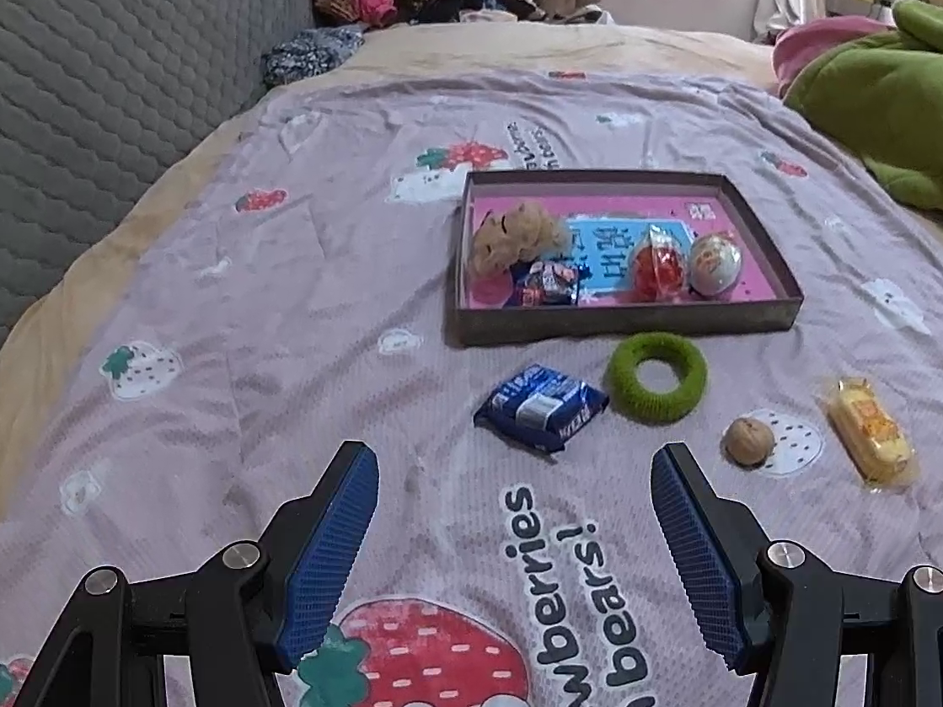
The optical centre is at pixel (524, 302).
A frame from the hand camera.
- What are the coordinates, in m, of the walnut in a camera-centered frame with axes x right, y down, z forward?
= (0.145, 0.080, 0.300)
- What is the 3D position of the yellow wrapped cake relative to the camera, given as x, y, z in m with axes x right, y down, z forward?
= (0.241, 0.080, 0.293)
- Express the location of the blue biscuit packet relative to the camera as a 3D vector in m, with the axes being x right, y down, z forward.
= (0.014, 0.059, 0.328)
